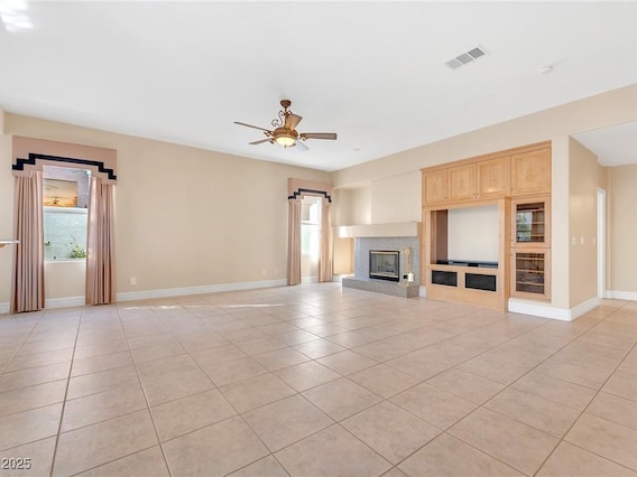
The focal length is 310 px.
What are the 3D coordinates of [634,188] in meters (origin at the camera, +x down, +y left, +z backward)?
(-0.99, -6.28, -5.91)

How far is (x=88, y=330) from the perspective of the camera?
13.2 ft

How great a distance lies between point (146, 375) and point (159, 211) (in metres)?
4.32

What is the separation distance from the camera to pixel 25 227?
5.02 metres

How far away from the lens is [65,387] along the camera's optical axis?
8.19 ft

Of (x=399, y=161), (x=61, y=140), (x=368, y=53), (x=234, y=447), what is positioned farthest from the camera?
(x=399, y=161)

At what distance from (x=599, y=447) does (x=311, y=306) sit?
4134 millimetres

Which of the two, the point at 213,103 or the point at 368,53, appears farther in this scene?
the point at 213,103

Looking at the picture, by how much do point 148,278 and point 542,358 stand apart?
642 cm

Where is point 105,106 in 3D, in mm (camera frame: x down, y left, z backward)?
(-1980, 3184, -4686)

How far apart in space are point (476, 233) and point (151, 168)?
21.5 feet

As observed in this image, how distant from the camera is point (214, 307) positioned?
5348 millimetres

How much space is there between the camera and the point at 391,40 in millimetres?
3014

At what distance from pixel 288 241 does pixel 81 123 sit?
4692 mm

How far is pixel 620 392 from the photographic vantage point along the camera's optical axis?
230 cm

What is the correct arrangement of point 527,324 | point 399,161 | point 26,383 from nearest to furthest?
point 26,383 < point 527,324 < point 399,161

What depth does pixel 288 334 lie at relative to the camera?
383 centimetres

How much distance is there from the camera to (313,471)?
1.54 meters

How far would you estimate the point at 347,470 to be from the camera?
1.55m

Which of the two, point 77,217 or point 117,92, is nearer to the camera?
point 117,92

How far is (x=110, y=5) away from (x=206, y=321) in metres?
3.63

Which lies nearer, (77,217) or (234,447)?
(234,447)

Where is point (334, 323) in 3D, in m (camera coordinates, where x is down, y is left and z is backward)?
(1.20, -0.24, -4.34)
